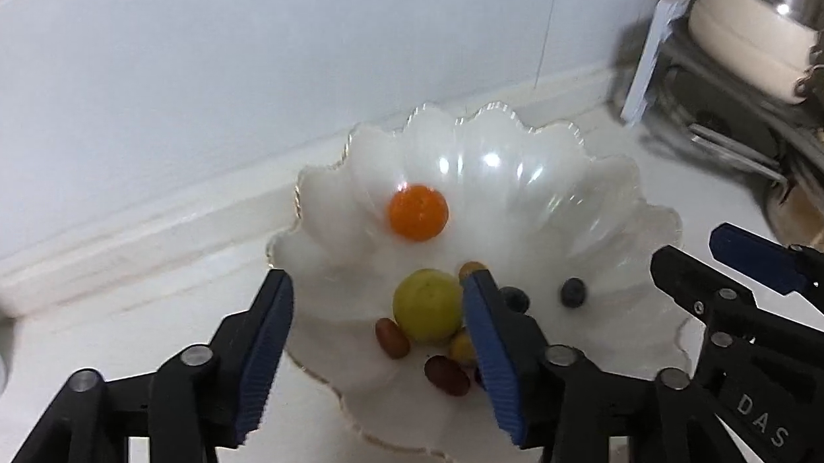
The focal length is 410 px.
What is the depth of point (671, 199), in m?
0.348
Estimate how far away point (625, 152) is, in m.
0.403
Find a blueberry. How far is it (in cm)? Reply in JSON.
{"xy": [574, 293], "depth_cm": 26.4}
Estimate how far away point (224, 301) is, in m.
0.287
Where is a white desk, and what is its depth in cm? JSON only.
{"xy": [132, 321], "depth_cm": 26.9}
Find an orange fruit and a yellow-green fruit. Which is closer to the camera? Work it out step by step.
Orange fruit: pixel (417, 212), depth ≈ 30.2 cm
Yellow-green fruit: pixel (427, 306), depth ≈ 23.3 cm
Depths: 23.3 < 30.2
Closer: yellow-green fruit
